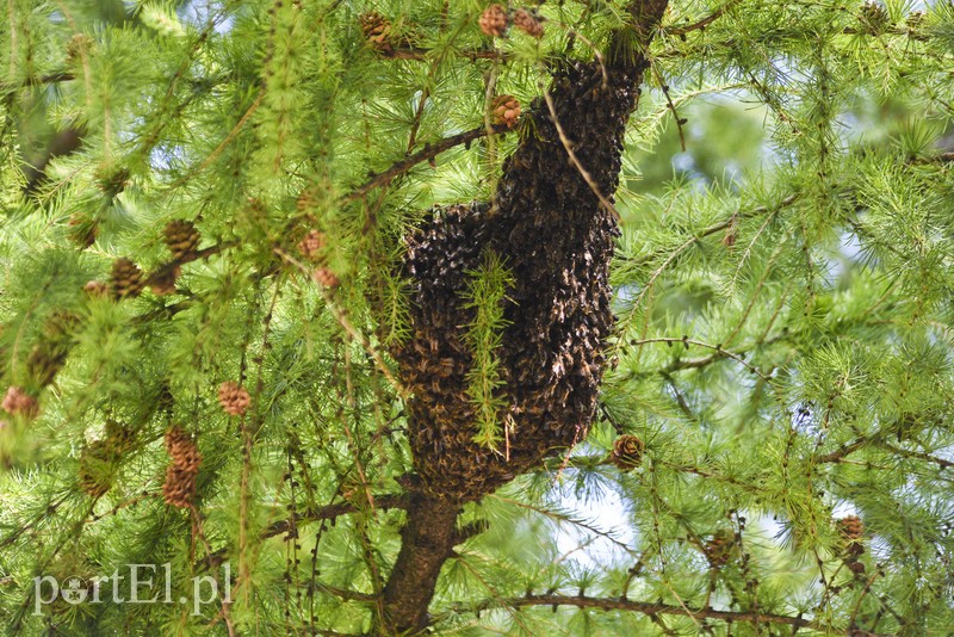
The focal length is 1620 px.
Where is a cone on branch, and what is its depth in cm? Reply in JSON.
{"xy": [180, 469], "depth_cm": 102.1}
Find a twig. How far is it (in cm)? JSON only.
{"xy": [637, 608], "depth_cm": 124.3}
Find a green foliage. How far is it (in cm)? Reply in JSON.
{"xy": [488, 346], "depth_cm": 100.6}
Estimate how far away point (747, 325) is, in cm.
153.0
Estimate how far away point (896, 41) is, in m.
1.162
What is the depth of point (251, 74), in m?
0.972
